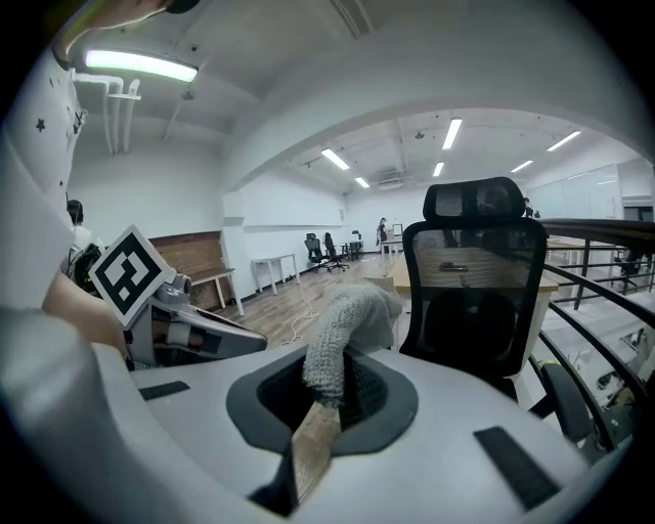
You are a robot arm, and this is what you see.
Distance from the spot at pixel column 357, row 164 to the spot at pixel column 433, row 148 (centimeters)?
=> 239 centimetres
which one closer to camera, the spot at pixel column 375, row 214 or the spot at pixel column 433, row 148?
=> the spot at pixel column 433, row 148
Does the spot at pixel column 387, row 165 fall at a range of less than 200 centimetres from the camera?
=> no
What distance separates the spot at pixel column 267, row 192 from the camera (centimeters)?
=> 325 centimetres
